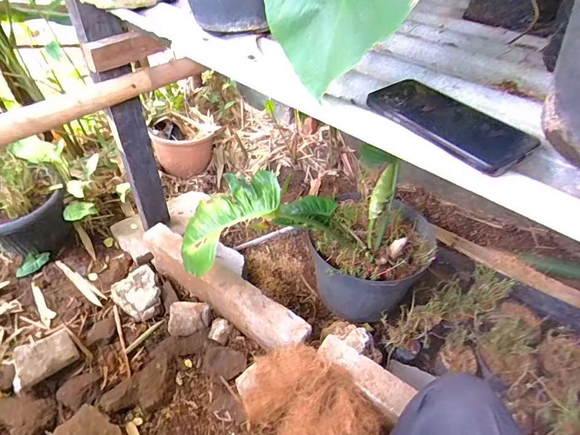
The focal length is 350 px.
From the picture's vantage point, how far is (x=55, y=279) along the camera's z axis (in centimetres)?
110.0

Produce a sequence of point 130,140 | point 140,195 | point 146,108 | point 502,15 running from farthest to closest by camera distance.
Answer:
point 146,108, point 140,195, point 130,140, point 502,15

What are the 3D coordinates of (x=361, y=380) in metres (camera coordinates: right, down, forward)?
(0.161, 0.367, 0.786)

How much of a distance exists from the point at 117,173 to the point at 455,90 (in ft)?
4.35

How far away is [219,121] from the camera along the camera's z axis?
1.82m

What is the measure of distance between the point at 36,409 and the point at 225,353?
0.46 metres

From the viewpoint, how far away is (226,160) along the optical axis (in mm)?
1589

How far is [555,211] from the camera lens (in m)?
0.29

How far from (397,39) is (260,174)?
43.0 centimetres

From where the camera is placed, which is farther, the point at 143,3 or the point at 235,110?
the point at 235,110

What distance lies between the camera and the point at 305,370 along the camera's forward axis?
30.39 inches

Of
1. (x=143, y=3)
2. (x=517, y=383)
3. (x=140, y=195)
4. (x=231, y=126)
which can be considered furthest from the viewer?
(x=231, y=126)

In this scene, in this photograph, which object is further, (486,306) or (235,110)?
(235,110)

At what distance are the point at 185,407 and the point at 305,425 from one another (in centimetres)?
31.9

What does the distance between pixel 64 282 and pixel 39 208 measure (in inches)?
9.39

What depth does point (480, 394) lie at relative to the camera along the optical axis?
0.42 meters

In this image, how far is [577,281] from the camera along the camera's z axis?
3.550 ft

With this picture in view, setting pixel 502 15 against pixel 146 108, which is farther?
pixel 146 108

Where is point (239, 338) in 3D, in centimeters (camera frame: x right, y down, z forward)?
(-14.3, 34.5, 99.8)

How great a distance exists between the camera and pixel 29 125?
0.74 meters

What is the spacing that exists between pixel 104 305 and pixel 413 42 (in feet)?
3.42

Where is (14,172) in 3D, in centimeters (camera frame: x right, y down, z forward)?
(-81.6, -13.4, 103.4)

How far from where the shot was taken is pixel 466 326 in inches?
38.00
